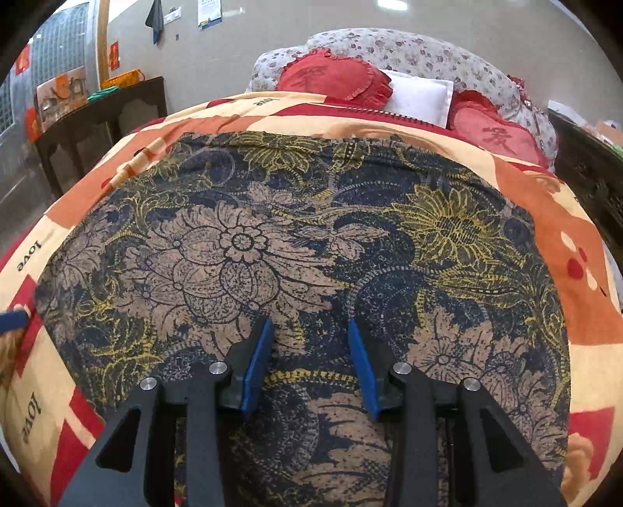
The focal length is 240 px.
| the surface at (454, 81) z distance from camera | 562 mm |
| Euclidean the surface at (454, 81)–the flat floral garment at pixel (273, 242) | 926 mm |
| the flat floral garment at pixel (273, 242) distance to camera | 151 mm |
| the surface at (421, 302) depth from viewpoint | 117 mm |
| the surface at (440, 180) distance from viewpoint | 173 mm |
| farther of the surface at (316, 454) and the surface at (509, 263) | The surface at (509, 263) |
